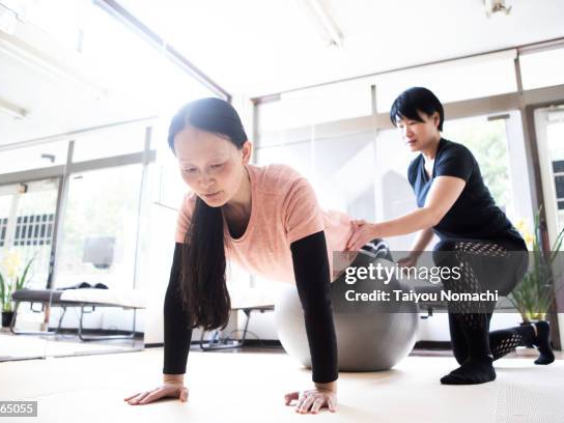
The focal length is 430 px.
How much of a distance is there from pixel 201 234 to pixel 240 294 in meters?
2.65

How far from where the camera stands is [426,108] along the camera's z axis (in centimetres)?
170

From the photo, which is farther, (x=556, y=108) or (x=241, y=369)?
(x=556, y=108)

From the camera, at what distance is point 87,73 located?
2.98 m

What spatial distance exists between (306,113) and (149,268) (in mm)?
2463

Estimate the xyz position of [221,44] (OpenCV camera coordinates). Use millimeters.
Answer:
(-567, -1564, 4043)

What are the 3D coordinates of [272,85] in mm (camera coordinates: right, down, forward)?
(-111, -1407, 4843)

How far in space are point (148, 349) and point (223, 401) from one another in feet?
8.57

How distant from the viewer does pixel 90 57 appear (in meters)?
3.09

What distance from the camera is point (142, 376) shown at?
1.72 m

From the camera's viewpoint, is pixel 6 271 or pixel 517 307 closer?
pixel 6 271

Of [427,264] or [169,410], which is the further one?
[427,264]

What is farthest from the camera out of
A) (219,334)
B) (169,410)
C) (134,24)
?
(219,334)

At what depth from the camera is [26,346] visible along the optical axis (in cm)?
241

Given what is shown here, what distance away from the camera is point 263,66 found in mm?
4451

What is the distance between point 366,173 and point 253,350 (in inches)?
84.4

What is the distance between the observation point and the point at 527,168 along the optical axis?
399 centimetres

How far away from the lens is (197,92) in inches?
181

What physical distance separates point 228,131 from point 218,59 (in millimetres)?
3536

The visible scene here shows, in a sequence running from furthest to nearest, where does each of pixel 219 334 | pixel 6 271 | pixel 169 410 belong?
pixel 219 334 → pixel 6 271 → pixel 169 410

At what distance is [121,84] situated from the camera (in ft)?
10.9

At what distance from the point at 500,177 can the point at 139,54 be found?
139 inches

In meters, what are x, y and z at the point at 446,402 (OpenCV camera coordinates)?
(0.42, 0.49, 1.11)
